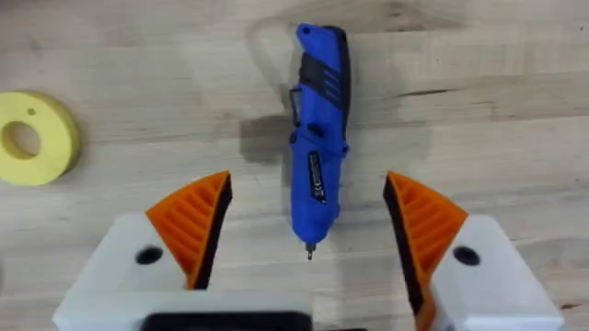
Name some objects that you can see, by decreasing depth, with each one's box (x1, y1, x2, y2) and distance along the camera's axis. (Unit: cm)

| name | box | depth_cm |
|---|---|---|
| yellow ring | [0, 92, 79, 186] | 31.5 |
| blue electric screwdriver | [290, 23, 351, 260] | 30.0 |

